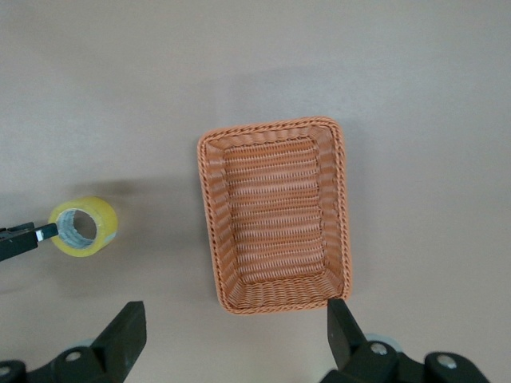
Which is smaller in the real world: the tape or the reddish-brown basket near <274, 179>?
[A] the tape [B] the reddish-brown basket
A
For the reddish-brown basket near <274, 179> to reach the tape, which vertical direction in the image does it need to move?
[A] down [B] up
A
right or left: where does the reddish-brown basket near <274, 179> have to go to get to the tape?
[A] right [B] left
B
